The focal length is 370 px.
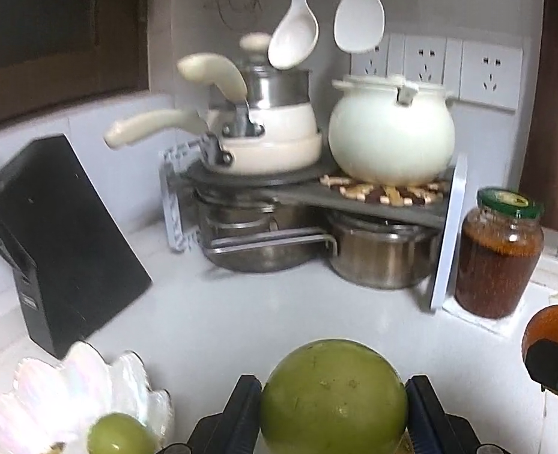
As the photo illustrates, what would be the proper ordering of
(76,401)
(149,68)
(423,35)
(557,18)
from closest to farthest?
(76,401) < (557,18) < (423,35) < (149,68)

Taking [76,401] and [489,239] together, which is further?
[489,239]

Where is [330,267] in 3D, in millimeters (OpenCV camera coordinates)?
(72, 57, 513)

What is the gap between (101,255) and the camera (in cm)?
39.6

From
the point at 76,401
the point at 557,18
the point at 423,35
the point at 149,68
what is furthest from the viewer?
the point at 149,68

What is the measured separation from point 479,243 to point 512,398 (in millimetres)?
171

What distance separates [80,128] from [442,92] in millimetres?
458

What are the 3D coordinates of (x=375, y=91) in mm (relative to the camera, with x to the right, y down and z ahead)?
(100, -153, 382)

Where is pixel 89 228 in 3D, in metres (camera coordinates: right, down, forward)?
(-0.213, -0.006, 0.375)

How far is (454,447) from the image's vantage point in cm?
6.5

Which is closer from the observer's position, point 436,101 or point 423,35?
point 436,101

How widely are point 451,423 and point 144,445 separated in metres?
0.222

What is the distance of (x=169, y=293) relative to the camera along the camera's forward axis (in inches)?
18.58

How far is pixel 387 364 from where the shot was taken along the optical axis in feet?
0.335

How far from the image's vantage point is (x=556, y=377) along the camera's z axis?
0.330 feet

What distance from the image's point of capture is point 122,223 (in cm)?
53.6

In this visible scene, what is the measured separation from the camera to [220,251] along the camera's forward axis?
1.398ft

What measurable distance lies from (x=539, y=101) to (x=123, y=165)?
578 mm

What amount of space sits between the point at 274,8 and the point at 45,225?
1.326ft

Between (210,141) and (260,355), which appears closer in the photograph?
(260,355)

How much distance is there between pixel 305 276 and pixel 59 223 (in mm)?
319

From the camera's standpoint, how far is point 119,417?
0.736ft

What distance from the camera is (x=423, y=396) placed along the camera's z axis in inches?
3.52
